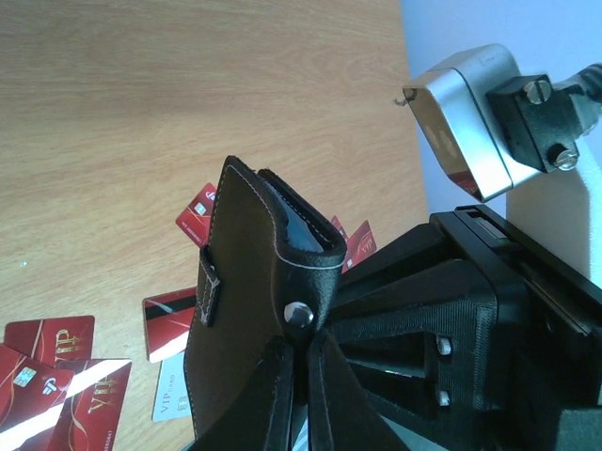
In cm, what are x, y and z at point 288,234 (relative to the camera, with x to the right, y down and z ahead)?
(-0.2, 0.3, 9.3)

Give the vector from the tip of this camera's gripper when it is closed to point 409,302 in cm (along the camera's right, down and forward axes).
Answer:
(3.4, -0.9, 2.0)

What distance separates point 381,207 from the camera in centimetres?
59.5

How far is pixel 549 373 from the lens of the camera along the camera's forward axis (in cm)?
10.0

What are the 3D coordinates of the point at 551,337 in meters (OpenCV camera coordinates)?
(0.072, 0.033, 0.104)

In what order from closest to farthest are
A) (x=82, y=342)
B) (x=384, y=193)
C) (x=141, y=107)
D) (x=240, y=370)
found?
(x=240, y=370), (x=82, y=342), (x=141, y=107), (x=384, y=193)

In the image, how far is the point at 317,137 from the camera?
0.474m

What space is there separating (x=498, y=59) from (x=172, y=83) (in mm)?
291

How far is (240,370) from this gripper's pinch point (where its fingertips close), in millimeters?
32

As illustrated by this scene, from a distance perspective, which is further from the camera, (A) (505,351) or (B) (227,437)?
(A) (505,351)

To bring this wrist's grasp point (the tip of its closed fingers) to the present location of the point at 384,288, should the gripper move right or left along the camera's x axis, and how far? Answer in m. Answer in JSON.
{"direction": "right", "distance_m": 0.029}

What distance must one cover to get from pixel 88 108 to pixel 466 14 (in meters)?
0.629

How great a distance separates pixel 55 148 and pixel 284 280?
9.86 inches

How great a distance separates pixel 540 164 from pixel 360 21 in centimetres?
53.9

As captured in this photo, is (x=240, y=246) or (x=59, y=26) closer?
(x=240, y=246)

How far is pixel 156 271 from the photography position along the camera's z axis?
31.2 centimetres

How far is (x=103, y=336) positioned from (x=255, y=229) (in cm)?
23.2

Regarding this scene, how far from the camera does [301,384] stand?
0.087 m

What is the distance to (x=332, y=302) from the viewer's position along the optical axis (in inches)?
3.37

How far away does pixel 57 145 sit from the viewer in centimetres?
25.8

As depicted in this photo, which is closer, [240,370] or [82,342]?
[240,370]

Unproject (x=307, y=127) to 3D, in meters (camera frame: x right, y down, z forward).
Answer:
(0.011, -0.119, 0.459)

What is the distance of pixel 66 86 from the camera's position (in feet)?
0.862

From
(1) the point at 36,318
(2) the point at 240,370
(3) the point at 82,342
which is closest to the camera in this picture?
(2) the point at 240,370

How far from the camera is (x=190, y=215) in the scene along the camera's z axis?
0.337 meters

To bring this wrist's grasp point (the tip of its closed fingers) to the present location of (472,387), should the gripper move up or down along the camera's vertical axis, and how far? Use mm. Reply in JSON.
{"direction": "down", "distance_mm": 18}

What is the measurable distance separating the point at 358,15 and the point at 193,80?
33.3cm
